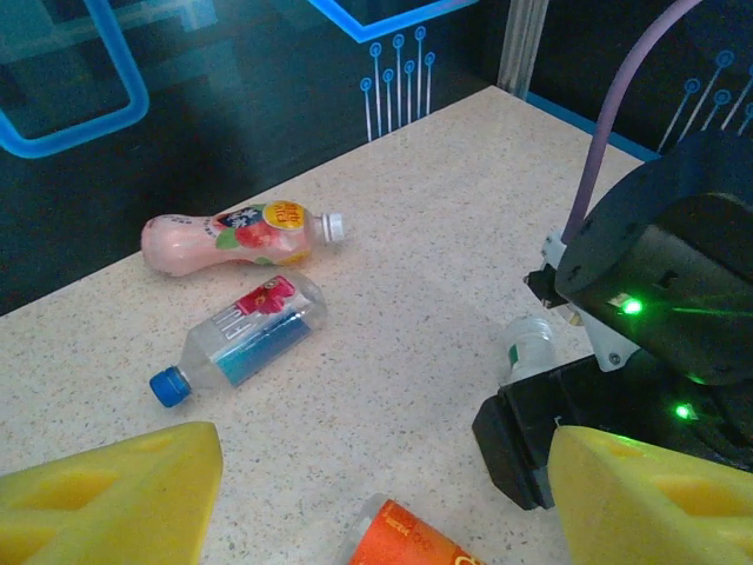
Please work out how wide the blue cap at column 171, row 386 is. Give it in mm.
The blue cap at column 171, row 386: about 24 mm.
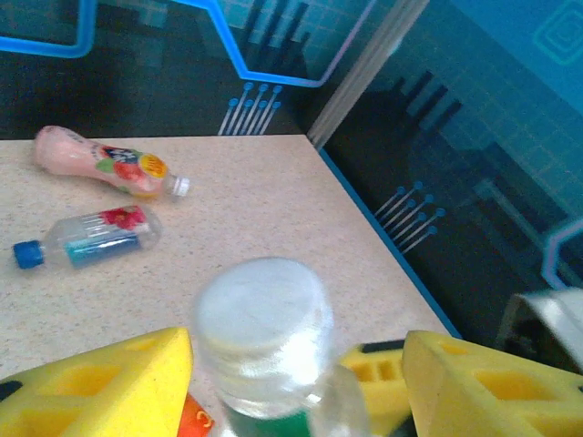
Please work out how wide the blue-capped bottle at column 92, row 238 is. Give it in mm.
The blue-capped bottle at column 92, row 238: about 62 mm.
